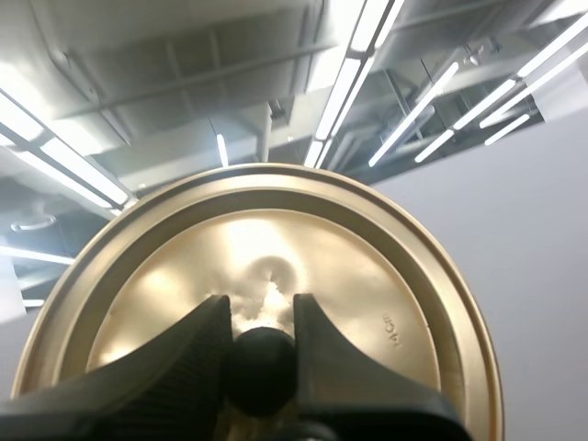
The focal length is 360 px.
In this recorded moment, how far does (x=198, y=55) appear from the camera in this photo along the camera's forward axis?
1.757 meters

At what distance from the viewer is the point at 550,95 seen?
272.0cm

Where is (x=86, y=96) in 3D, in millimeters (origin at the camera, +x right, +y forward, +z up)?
(-1107, 1833, 641)

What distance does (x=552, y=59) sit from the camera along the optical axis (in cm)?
270.3

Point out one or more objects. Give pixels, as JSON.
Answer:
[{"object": "golden lid", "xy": [377, 277]}]

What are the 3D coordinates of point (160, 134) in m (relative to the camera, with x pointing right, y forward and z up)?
(-0.942, 2.392, 0.572)

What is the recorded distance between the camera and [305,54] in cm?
198.0

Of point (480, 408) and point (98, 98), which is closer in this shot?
point (480, 408)

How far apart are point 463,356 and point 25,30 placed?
1913 millimetres

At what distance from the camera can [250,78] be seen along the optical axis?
81.01 inches

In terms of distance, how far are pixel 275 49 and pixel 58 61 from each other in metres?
1.007

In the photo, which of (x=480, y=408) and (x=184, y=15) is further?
(x=184, y=15)

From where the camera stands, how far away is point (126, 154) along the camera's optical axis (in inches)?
98.29

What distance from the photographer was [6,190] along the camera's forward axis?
2163 mm

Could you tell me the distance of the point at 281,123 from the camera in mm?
2787

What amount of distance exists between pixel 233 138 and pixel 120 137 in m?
0.780

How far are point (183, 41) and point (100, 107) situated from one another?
2.156ft

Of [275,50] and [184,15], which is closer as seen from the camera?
[184,15]
